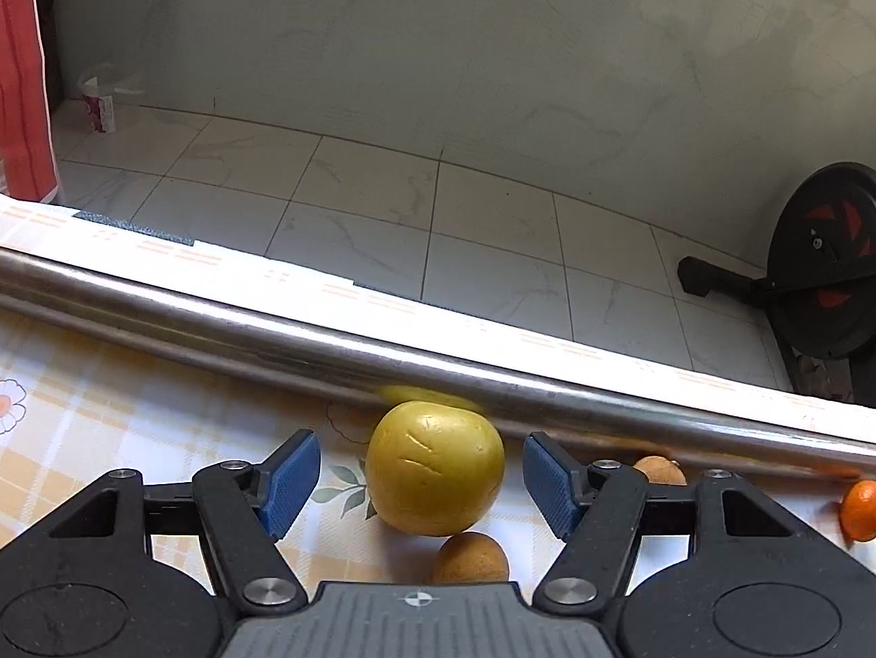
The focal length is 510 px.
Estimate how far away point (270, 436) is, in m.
0.18
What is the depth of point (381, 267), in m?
0.95
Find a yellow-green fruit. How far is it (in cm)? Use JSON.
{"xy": [434, 461], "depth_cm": 14.8}
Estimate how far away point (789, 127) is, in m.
0.96
